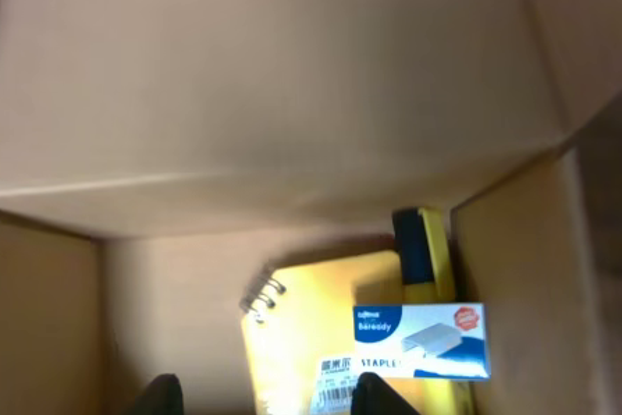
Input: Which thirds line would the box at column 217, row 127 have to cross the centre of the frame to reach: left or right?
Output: Right.
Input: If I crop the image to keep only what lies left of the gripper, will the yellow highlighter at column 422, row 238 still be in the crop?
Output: No.
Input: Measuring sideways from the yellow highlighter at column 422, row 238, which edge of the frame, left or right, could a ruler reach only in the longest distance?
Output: Left.
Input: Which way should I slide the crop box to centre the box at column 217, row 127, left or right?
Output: Left.
